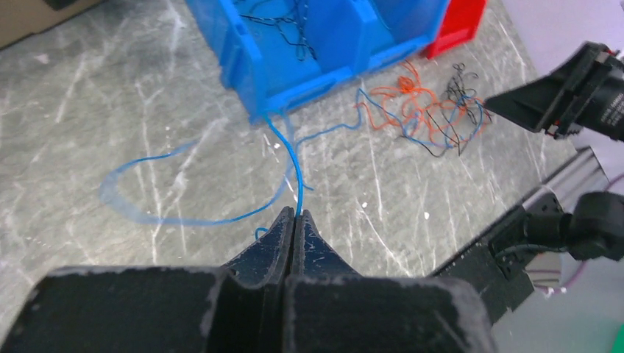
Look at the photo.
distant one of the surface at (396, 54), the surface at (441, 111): The surface at (441, 111).
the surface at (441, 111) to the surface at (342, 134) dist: 0.195 metres.
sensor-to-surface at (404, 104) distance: 0.494 metres.
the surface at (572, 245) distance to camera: 0.447 metres.
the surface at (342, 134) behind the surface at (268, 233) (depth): 0.333 metres.
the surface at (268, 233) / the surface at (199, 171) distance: 0.277 metres.
